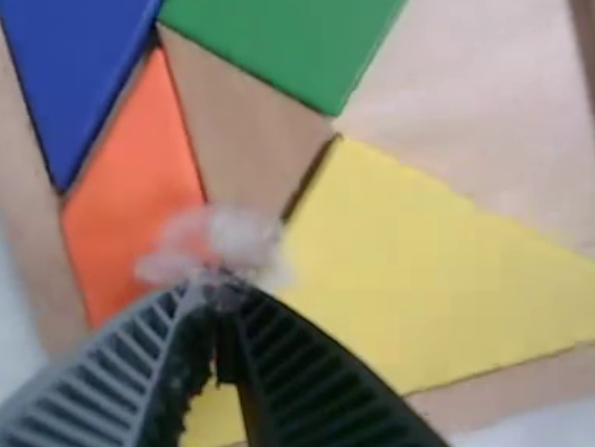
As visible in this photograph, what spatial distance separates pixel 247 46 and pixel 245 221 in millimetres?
29

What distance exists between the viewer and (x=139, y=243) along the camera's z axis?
11.9 centimetres

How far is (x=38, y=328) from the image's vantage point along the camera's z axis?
0.124 meters

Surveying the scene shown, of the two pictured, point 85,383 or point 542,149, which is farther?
point 542,149

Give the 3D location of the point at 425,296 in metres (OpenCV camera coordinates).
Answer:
(0.022, 0.012, 0.125)

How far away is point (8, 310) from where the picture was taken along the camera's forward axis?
12.7cm

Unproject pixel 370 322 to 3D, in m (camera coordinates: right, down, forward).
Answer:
(0.012, 0.017, 0.125)

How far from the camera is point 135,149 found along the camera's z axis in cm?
11.5

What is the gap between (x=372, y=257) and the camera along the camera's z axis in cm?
12.2

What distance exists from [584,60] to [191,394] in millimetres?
86

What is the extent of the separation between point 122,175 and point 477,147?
0.198ft

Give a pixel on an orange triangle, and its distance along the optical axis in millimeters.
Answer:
(133,189), 117 millimeters

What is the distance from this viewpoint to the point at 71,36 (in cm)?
11.0

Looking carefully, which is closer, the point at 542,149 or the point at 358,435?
the point at 358,435

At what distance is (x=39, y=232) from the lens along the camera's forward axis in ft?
0.388

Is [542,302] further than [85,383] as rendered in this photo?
Yes

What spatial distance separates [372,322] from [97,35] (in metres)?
0.067

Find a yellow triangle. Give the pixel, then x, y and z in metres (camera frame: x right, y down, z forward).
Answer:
(438,277), at (0.024, 0.009, 0.124)

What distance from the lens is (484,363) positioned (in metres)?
0.129
